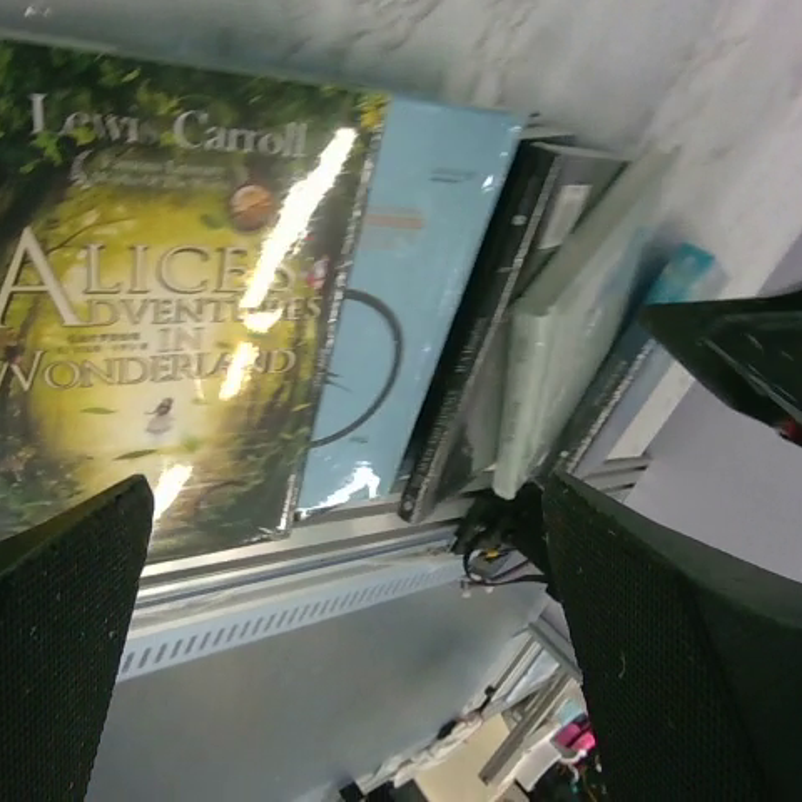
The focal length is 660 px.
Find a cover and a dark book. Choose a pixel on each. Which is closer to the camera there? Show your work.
Cover: pixel (124, 233), depth ≈ 21.0 cm
Dark book: pixel (558, 179), depth ≈ 29.7 cm
Comparison: 21.0 < 29.7
Closer: cover
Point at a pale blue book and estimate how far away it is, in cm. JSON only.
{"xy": [446, 154], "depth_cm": 26.1}
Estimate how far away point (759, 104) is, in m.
0.484
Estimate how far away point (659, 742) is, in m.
0.091
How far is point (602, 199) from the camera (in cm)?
34.8
